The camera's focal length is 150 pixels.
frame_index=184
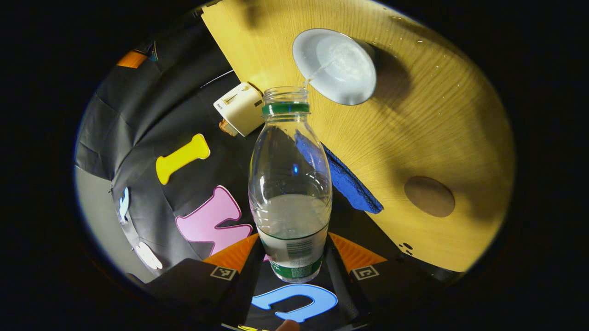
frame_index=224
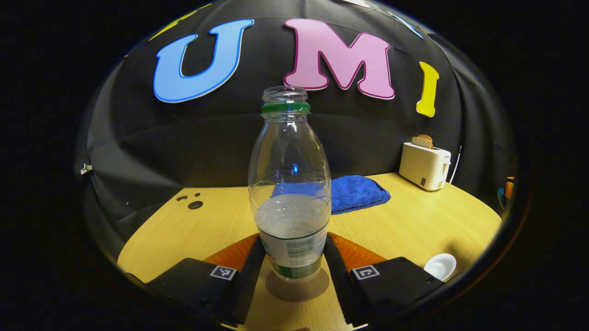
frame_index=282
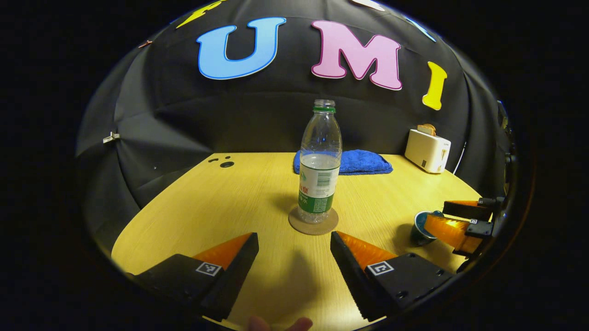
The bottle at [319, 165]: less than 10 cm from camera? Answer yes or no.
No.
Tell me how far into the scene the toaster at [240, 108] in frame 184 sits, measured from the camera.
43.1 cm.
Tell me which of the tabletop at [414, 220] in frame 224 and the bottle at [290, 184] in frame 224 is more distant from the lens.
The tabletop.
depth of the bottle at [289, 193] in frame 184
8.6 cm.
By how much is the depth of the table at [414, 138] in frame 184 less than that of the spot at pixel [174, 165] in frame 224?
26.7 cm.
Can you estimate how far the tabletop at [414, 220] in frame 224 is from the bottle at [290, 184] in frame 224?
34.7 cm.
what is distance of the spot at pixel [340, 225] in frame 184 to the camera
45.2 cm.
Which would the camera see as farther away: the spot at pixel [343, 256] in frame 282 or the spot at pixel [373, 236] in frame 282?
The spot at pixel [373, 236] in frame 282.
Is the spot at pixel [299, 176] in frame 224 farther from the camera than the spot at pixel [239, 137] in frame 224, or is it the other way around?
The spot at pixel [239, 137] in frame 224.
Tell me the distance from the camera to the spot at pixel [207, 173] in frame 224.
41.3 cm.
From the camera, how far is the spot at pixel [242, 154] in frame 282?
55.6 cm.
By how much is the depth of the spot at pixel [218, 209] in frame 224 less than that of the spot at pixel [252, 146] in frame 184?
21.3 cm.
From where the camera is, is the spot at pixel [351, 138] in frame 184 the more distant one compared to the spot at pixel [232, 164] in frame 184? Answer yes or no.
No.
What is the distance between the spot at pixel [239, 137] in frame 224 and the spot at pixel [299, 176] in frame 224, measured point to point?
34.0 cm.
